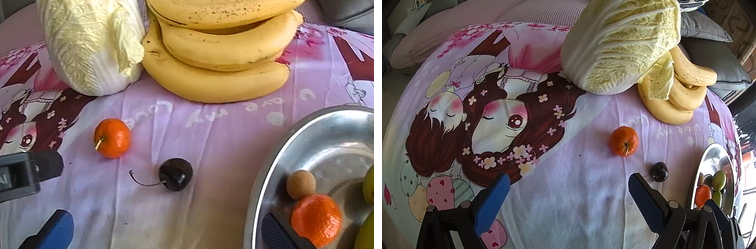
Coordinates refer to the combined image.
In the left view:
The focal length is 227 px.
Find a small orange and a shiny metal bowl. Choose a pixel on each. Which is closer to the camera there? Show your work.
Small orange: pixel (112, 138), depth ≈ 20.2 cm
Shiny metal bowl: pixel (327, 125), depth ≈ 16.5 cm
Depths: 16.5 < 20.2
Closer: shiny metal bowl
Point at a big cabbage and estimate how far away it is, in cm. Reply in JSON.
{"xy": [87, 25], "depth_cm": 17.1}
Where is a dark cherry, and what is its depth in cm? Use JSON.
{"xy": [175, 174], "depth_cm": 18.1}
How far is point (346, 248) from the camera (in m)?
0.128
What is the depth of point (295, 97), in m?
0.219
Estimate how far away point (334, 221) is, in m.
0.118
